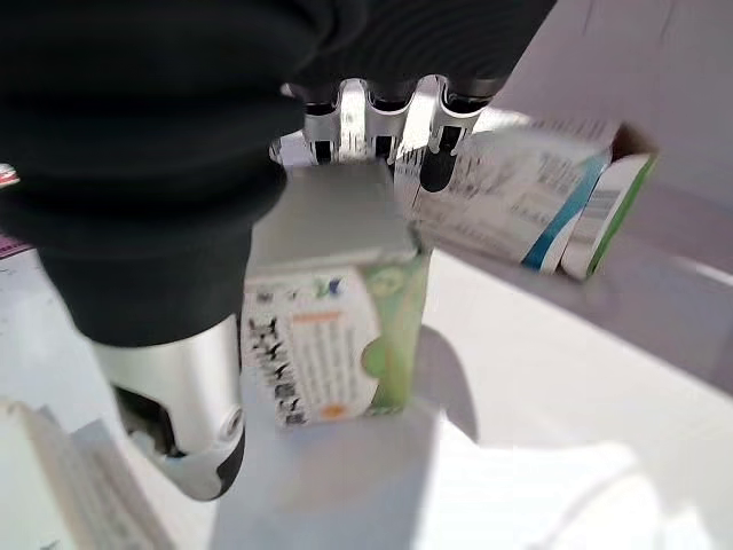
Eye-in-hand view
[request] distance camera the spot at pixel (638, 155)
[reply] ~118 millimetres
[request] Please give distance of the spot at pixel (638, 155) from the spot at pixel (284, 440).
[reply] ~148 millimetres
[request] the spot at pixel (647, 151) further than 230 millimetres from cam
Yes or no?
[reply] no
[request] What's the camera depth reading for the spot at pixel (284, 440)?
[reply] ~111 millimetres
